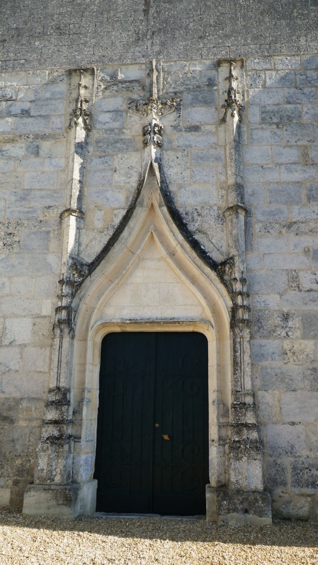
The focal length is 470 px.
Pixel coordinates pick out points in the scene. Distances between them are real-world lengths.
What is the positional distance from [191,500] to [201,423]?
0.73m

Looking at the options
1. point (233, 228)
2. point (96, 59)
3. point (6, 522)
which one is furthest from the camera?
point (96, 59)

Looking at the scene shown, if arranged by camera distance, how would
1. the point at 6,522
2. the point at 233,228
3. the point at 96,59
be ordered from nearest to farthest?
the point at 6,522, the point at 233,228, the point at 96,59

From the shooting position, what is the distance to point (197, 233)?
5.10 metres

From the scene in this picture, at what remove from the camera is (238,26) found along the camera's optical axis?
589cm

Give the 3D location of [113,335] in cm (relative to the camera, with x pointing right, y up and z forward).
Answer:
(-50, -58, 512)

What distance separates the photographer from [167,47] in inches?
230

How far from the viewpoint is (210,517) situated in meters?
4.26

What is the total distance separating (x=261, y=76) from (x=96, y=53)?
6.78ft

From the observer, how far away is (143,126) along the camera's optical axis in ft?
18.1

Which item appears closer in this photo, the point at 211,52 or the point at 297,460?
the point at 297,460

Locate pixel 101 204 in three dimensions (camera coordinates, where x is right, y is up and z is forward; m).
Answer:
(-0.65, 0.88, 5.30)

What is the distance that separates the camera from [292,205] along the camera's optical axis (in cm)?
515

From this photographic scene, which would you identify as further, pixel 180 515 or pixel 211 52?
pixel 211 52

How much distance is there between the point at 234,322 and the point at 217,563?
2.12 meters

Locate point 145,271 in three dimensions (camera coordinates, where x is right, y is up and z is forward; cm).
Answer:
(-15, 12, 516)

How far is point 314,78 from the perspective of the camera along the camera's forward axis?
220 inches

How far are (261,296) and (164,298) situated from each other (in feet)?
3.35

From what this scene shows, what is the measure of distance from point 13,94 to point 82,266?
2.54 m

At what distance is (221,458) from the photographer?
4383mm

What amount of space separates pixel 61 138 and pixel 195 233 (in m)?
2.02

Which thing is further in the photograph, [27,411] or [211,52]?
[211,52]

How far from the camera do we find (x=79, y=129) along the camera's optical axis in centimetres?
550
